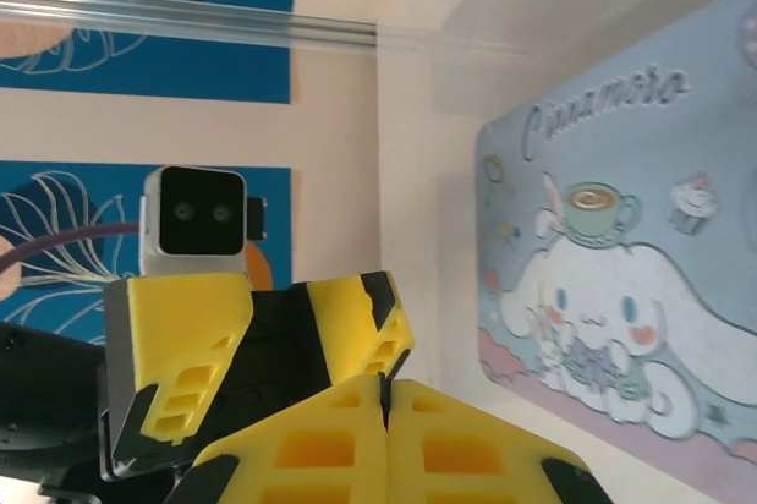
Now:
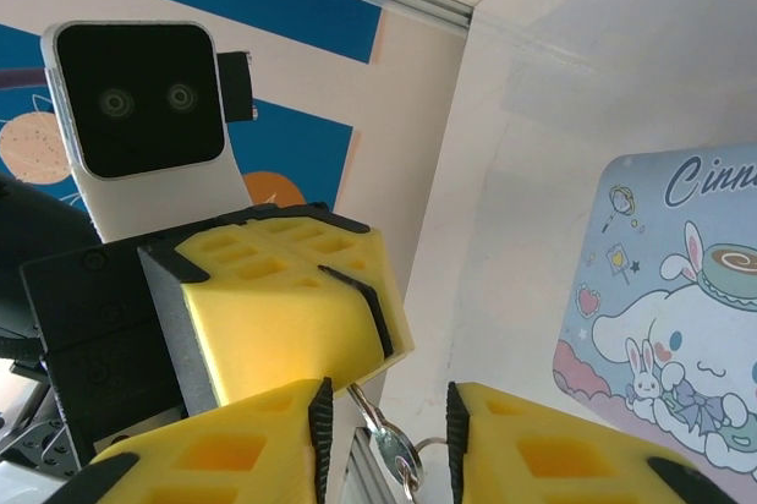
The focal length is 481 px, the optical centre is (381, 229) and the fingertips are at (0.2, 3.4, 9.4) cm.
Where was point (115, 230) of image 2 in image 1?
out of view
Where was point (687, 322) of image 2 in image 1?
[565, 276]
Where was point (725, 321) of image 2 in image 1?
[592, 264]
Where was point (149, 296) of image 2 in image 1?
out of view
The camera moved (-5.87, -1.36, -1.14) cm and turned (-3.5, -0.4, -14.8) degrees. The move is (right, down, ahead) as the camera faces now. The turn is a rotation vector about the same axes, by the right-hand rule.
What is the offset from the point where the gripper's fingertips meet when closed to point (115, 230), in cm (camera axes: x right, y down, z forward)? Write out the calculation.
In image 1: out of view, so can't triangulate
Depth by eye ≈ 14.1 cm
Right of the camera = (x - centre x) × depth / focal length = (115 - 381) × 14.1 / 481 = -7.8 cm
Down from the camera = (y - centre y) × depth / focal length = (230 - 229) × 14.1 / 481 = 0.0 cm
Offset = (right, down, depth) - fingertips = (-7.8, 0.0, 14.1) - (0.2, 3.4, 9.4) = (-8.0, -3.4, 4.7) cm
Between the fingers? no
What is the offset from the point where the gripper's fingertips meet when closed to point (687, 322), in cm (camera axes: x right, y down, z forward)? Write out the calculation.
In image 1: (565, 276)
Lens distortion: small
With the camera's turn undone = (565, 276) rotated by (3.5, 0.4, 14.8) degrees = (553, 292)
Parallax in x = 553 - 687 = -134 px
Pixels from centre = 553 - 381 = 172 px
Depth = (focal length × move right - pixels from centre × move ahead) / parallax = (481 × (-5.87) - 172 × (-1.14)) / (-134) = (-2823.47 - (-196.08)) / (-134) = -2627.39 / (-134) = 19.6 cm
Right of the camera ≈ 12.7 cm
Down from the camera ≈ 3.8 cm
Offset = (right, down, depth) - fingertips = (12.7, 3.8, 19.6) - (0.2, 3.4, 9.4) = (12.5, 0.4, 10.2) cm
Between the fingers? no
